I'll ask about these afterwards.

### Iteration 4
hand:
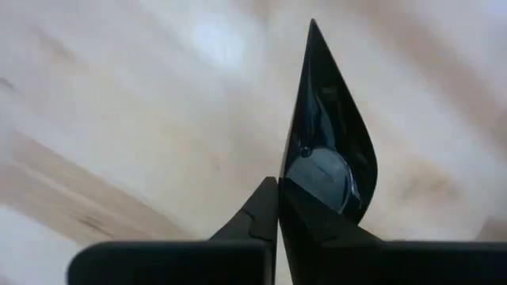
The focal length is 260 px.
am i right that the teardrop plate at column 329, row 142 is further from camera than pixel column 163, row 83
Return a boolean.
False


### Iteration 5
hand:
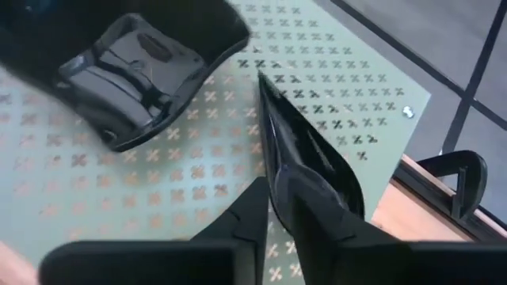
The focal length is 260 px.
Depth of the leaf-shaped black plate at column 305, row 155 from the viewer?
About 4.9 inches.

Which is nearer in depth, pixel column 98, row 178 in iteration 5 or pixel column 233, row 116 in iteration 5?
Pixel column 98, row 178 in iteration 5.

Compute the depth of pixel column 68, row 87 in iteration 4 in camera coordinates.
About 5.5 inches.

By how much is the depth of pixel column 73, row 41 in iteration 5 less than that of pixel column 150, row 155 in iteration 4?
1.2 inches.

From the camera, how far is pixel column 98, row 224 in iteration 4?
About 6.0 inches.

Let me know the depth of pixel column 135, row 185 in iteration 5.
About 5.0 inches.

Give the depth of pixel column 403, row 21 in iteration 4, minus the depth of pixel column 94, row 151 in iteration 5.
1.7 inches.

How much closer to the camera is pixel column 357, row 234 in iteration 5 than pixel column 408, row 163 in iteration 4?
4.8 inches.

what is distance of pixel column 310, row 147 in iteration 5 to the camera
About 5.0 inches.

